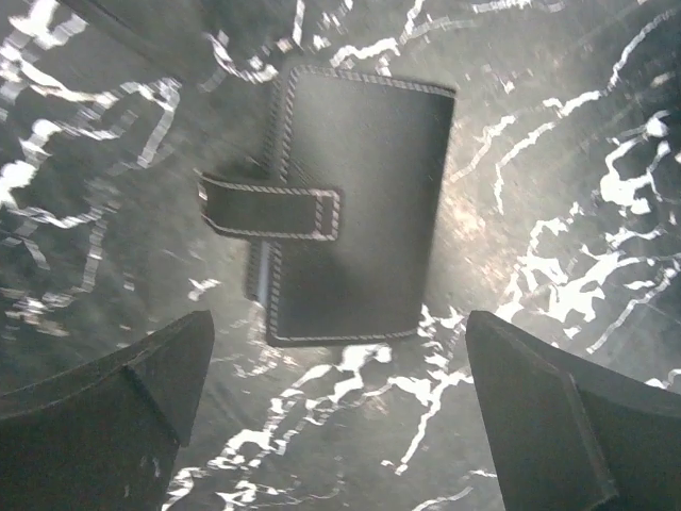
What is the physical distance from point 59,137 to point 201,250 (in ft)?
0.273

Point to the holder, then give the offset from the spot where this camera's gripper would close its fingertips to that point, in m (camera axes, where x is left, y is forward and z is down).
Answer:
[360, 203], offset (-0.008, 0.034, -0.041)

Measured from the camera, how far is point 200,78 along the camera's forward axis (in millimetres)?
205

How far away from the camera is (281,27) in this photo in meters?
0.199

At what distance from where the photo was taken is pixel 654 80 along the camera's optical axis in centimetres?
19.4

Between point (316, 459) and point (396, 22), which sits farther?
point (316, 459)

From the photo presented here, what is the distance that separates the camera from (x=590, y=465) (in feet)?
0.244

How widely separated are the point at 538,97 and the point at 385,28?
0.237ft

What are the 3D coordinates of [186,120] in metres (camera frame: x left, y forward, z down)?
(0.069, 0.208, -0.061)

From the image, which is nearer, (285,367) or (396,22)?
(396,22)

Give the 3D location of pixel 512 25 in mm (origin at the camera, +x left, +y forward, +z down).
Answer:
(-72, 193, -97)

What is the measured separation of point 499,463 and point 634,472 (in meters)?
0.060

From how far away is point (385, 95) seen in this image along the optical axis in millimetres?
174

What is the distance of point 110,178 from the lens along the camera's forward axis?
0.215 meters

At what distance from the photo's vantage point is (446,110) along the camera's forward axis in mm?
183

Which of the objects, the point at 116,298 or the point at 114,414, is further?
the point at 116,298

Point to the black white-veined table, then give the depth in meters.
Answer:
[575,265], 0.209 meters

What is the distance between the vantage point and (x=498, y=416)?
0.386 ft

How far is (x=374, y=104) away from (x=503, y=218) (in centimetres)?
8.0
